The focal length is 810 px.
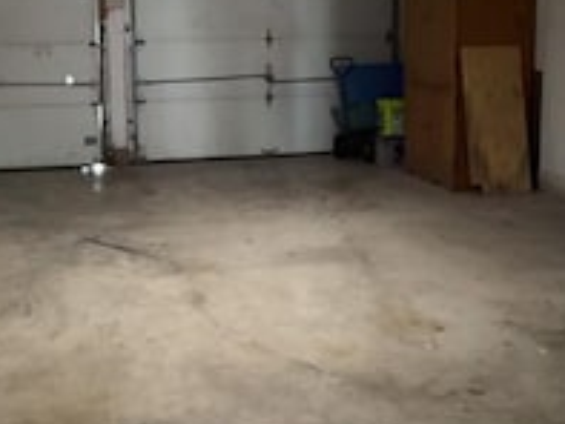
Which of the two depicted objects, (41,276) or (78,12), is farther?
(78,12)

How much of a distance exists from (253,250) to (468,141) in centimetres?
210

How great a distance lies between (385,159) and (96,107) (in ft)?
8.05

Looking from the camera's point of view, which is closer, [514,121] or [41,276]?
[41,276]

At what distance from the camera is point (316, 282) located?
3.96m

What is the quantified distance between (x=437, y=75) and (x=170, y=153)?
2.42 metres

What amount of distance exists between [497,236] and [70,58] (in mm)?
3753

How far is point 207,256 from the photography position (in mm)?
4328

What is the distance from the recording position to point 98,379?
2.93 m

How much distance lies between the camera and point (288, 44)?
7061 millimetres

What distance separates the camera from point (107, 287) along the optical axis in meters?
3.84

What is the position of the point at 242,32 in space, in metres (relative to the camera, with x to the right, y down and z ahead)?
(-0.36, -1.59, 6.94)

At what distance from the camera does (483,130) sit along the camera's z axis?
5731 mm

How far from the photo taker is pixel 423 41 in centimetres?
599

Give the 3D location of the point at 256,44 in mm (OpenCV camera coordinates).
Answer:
(-240, -1493, 6991)

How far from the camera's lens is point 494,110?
574cm

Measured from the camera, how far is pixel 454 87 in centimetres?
569

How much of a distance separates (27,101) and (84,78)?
51 cm

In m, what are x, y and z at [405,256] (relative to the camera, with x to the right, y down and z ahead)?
(0.63, 0.21, 4.36)

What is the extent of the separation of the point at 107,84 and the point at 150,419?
14.7ft
